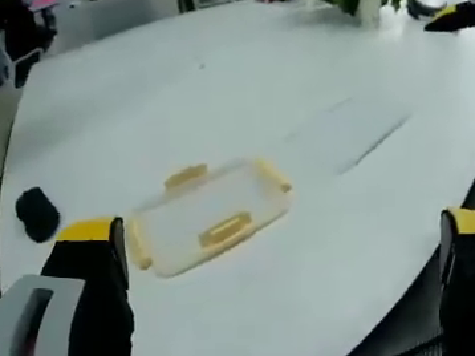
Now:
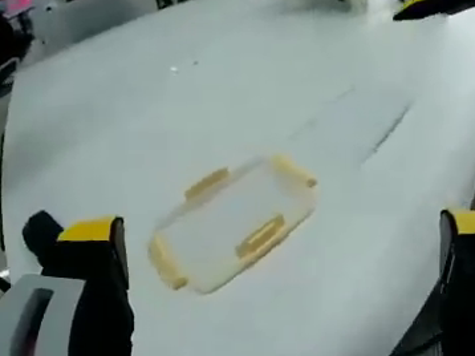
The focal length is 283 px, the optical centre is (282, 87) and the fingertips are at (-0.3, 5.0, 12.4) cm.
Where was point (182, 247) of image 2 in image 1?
[155, 232]
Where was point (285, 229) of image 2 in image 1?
[253, 226]
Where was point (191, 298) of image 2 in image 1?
[153, 279]
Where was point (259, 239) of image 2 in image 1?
[223, 232]
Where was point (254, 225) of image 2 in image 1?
[224, 220]
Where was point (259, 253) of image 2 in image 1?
[224, 245]
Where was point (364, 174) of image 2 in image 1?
[342, 184]
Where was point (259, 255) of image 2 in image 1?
[225, 247]
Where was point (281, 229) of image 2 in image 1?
[248, 225]
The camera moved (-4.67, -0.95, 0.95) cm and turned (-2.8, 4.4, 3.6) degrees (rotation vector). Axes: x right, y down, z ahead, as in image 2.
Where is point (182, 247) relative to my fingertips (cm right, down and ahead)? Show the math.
In image 1: (155, 232)
Lens distortion: too large to triangulate
Depth by eye ≈ 25.9 cm
Right of the camera ≈ -11.0 cm
Down from the camera ≈ 17.4 cm
From the fingertips = (right, down, depth) - fingertips = (-11.0, 17.4, 25.9) - (-0.3, 5.0, 12.4) = (-10.7, 12.4, 13.5) cm
Would the fingertips close on that exact spot? no
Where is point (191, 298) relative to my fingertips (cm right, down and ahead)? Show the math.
In image 1: (153, 279)
Lens distortion: too large to triangulate
Depth by eye ≈ 20.7 cm
Right of the camera ≈ -8.8 cm
Down from the camera ≈ 20.4 cm
From the fingertips = (right, down, depth) - fingertips = (-8.8, 20.4, 20.7) - (-0.3, 5.0, 12.4) = (-8.5, 15.4, 8.3) cm
Would the fingertips close on that exact spot? no
